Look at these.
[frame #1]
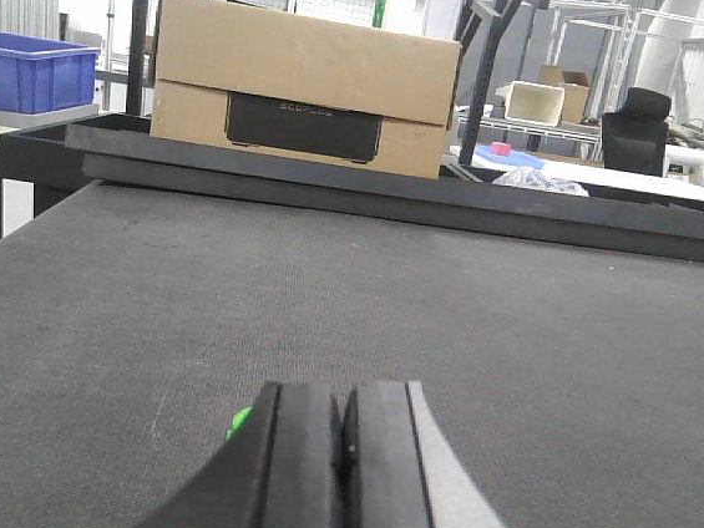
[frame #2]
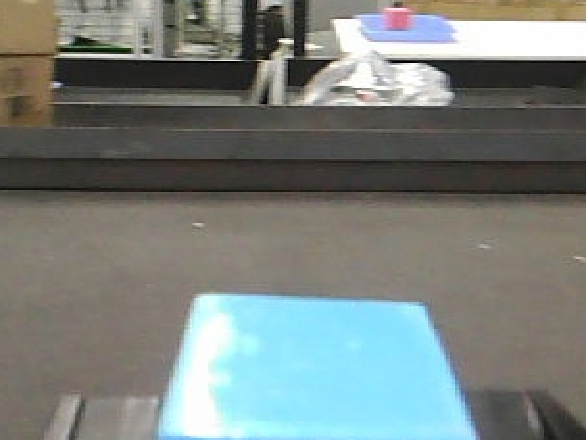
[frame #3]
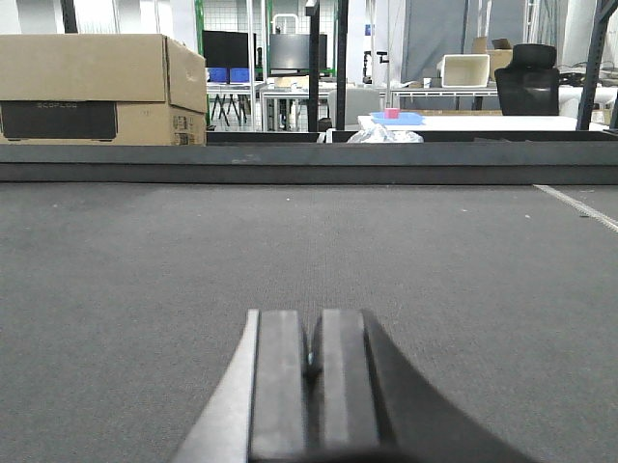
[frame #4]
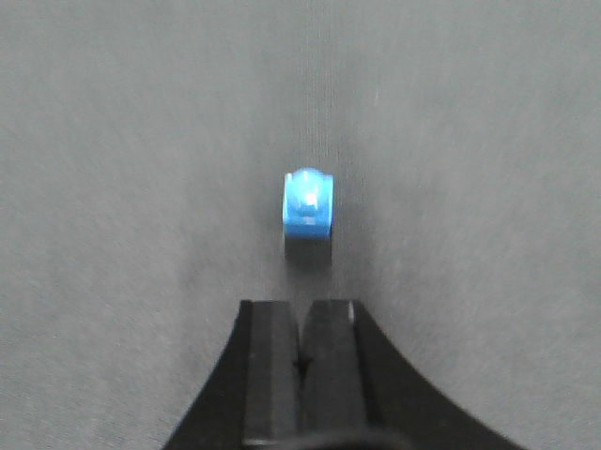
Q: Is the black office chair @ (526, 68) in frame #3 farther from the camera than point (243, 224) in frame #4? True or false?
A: true
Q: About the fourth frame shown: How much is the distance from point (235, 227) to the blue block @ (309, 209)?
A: 72 mm
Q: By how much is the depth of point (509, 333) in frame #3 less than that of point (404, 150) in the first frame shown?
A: 546 mm
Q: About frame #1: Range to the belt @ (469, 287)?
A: 741 mm
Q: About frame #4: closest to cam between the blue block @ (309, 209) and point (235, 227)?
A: the blue block @ (309, 209)
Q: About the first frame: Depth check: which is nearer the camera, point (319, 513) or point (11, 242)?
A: point (319, 513)
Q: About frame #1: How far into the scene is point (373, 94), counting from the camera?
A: 952 mm
